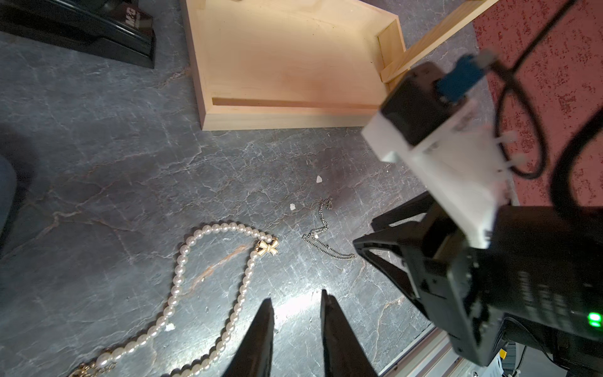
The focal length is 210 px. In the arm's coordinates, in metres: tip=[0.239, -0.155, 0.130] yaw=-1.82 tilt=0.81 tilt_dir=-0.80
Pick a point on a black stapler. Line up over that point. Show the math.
Black stapler: at (103, 28)
Spot straight below the gripper: (237, 268)
Gap right in the image ≈ -0.111 m
Gap up in the image ≈ 0.164 m
Image right, in the arm's axes = (cos(yaw), sin(yaw)) = (cos(-1.82), sin(-1.82)) = (-0.247, -0.969)
Image up, in the arm's axes = (-sin(yaw), cos(yaw)) = (0.969, -0.247)
Move = gap right · image right + gap up · image up = -0.111 · (-0.247, -0.969) + 0.164 · (0.969, -0.247) = (0.186, 0.067) m
Target = tip + move = (0.239, -0.155) + (0.186, 0.067) = (0.425, -0.088) m
Length of the move = √(0.186² + 0.067²) = 0.198 m
Lined up before moving (within 0.02 m)? 0.198 ≥ 0.02, so no
